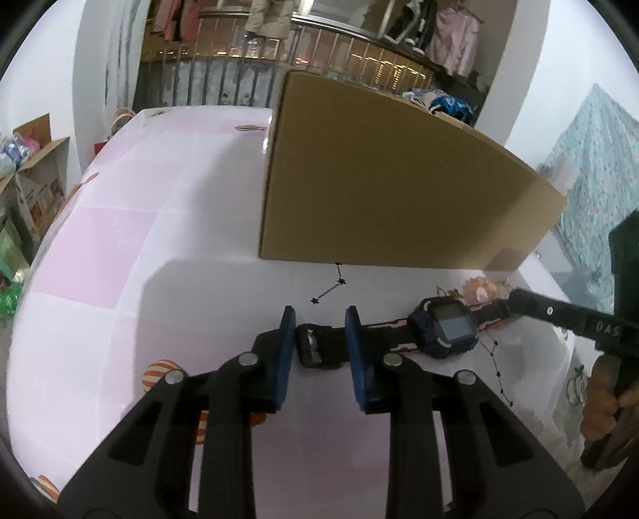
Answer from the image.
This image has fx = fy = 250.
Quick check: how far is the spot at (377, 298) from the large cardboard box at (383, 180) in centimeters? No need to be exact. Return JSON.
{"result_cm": 8}
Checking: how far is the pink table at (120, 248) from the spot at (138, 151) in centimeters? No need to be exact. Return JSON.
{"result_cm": 19}
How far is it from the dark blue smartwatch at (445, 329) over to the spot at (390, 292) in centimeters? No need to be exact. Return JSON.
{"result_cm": 5}
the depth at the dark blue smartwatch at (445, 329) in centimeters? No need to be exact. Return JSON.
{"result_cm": 13}
